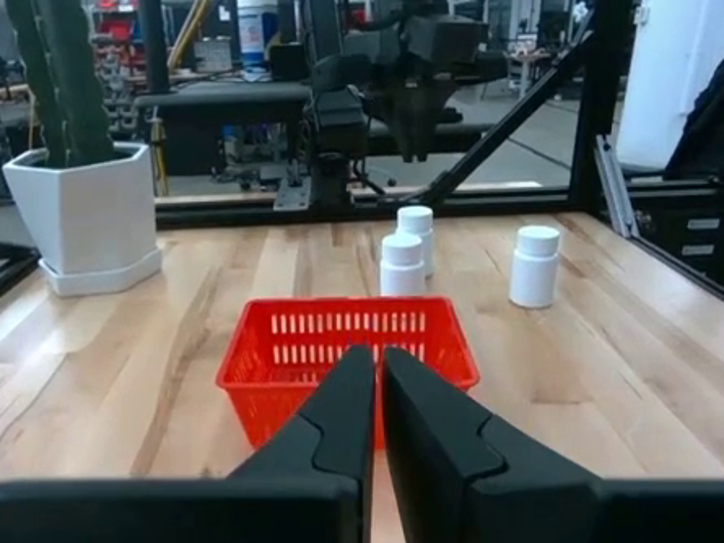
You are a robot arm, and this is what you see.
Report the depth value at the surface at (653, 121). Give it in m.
Around 2.742 meters
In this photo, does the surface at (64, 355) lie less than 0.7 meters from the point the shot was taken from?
Yes
